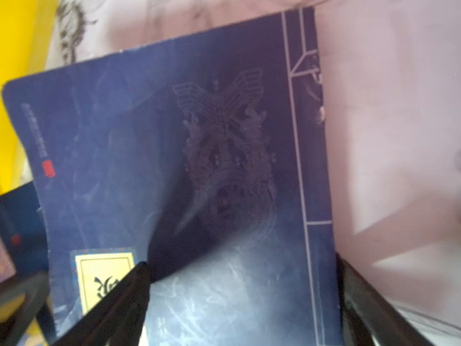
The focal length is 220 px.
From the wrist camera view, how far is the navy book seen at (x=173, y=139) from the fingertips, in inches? roughly 2.4in
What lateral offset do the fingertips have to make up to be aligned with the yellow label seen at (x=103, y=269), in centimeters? left: 6.3cm
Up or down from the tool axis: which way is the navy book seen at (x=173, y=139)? up
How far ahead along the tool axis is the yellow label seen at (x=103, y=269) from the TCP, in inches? roughly 0.2in
